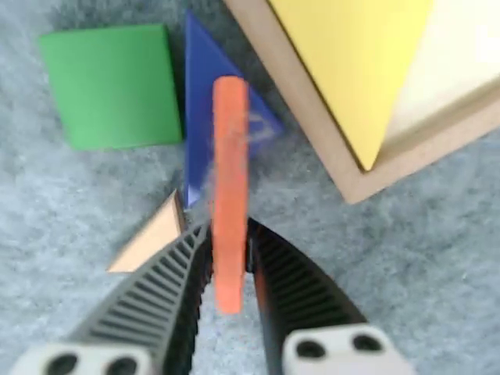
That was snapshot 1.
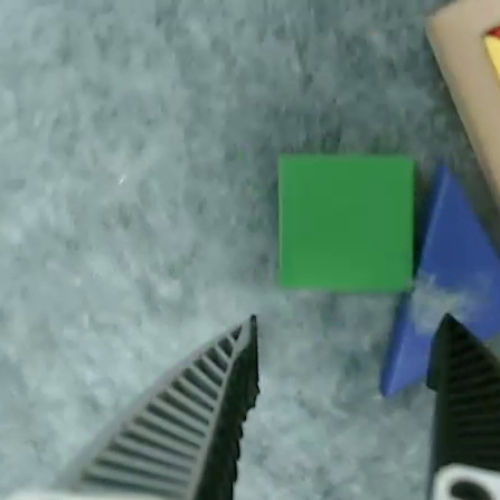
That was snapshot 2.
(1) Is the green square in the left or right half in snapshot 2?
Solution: Right.
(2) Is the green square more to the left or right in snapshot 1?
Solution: Left.
